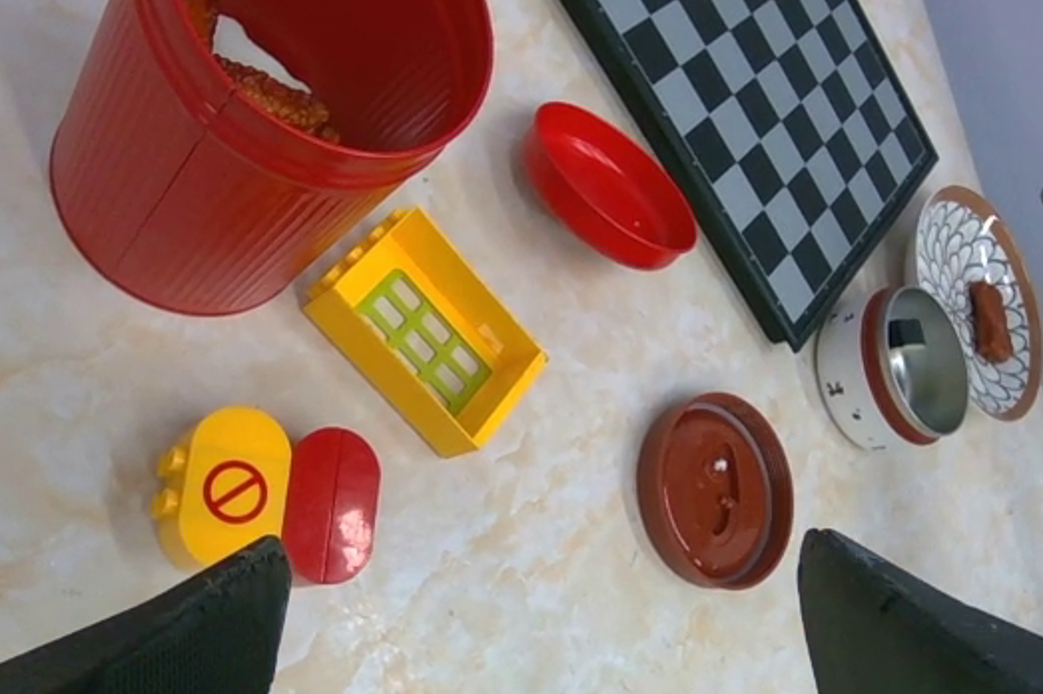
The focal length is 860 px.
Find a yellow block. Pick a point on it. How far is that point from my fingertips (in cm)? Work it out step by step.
Where the fingertips would meet: at (548, 553), depth ≈ 14.9 cm
Yellow block: at (220, 505), depth ≈ 31.6 cm
Ahead = object depth − fingertip depth = 31.6 − 14.9 = 16.7 cm
Right of the fingertips ≈ -12.1 cm
Down from the fingertips ≈ 0.4 cm
Total distance = √(ahead² + right² + down²) = √(16.7² + (-12.1)² + 0.4²) = 20.6 cm
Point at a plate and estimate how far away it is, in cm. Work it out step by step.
Pixel: (966, 252)
Edge pixels: (932, 196), (1034, 404)
Apparent span = √((1034 − 932)² + (404 − 196)²) = 232 px
Physical span ≈ 20.1 cm
Depth = focal length × physical span / apparent span = 860 × 20.1 / 232 = 74.5 cm
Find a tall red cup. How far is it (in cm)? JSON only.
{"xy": [208, 200], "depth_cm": 26.5}
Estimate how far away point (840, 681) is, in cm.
12.8
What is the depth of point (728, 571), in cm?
51.0
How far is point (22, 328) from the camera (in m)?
0.315
